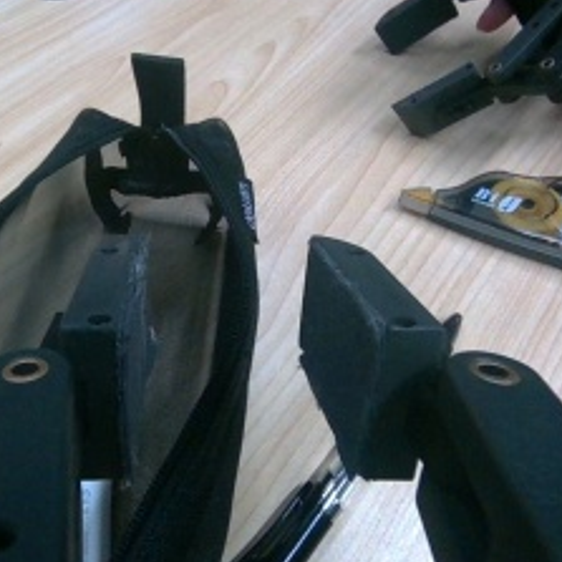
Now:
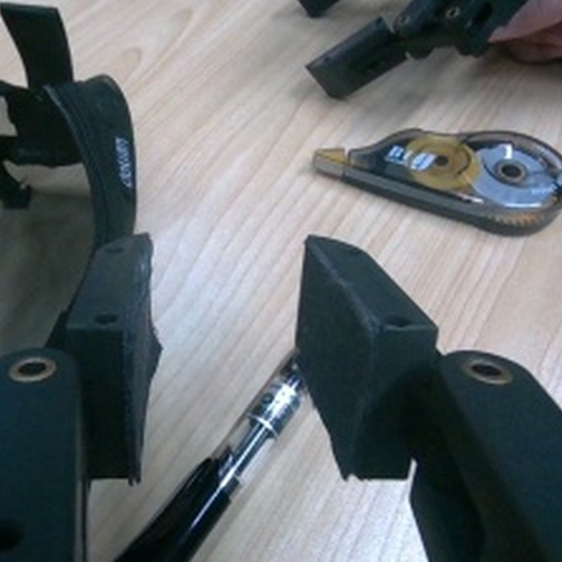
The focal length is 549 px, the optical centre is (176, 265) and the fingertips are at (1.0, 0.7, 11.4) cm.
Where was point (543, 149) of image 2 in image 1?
out of view
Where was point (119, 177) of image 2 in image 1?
[245, 220]
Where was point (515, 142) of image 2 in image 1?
out of view
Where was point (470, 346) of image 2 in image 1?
[557, 387]
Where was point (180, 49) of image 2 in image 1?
[265, 82]
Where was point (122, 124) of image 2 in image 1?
[235, 166]
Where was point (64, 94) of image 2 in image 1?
[184, 136]
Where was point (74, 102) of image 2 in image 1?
[194, 143]
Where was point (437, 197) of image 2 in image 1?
[522, 239]
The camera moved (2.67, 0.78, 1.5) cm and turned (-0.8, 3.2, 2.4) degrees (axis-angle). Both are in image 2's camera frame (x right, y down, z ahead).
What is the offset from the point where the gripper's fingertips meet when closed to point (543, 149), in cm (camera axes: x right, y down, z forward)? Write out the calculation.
Same point in image 1: out of view, so can't triangulate
Estimated depth ≈ 22.7 cm
Right of the camera = (x - centre x) × depth / focal length = (543 - 176) × 22.7 / 549 = 15.2 cm
Down from the camera = (y - centre y) × depth / focal length = (149 - 265) × 22.7 / 549 = -4.8 cm
From the fingertips = (right, down, depth) - fingertips = (15.2, -4.8, 22.7) - (1.0, 0.7, 11.4) = (14.2, -5.5, 11.3) cm
Between the fingers? no
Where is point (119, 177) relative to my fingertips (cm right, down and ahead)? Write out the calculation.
Same point in image 1: (245, 220)
Lens distortion: small
Corrected for the turn = (245, 220) rotated by (0.8, -3.2, -2.4) degrees = (212, 210)
Disparity in x = 212 - 119 = 93 px
Pixels from centre = 212 - 176 = 36 px
Depth = (focal length × move right - pixels from centre × move ahead) / disparity = (549 × 2.67 - 36 × 1.5) / 93 = (1465.83 - 54) / 93 = 1411.83 / 93 = 15.2 cm
Right of the camera = (x - centre x) × depth / focal length = (119 - 176) × 15.2 / 549 = -1.6 cm
Down from the camera = (y - centre y) × depth / focal length = (177 - 265) × 15.2 / 549 = -2.4 cm
From the fingertips = (right, down, depth) - fingertips = (-1.6, -2.4, 15.2) - (1.0, 0.7, 11.4) = (-2.6, -3.1, 3.8) cm
Between the fingers? no
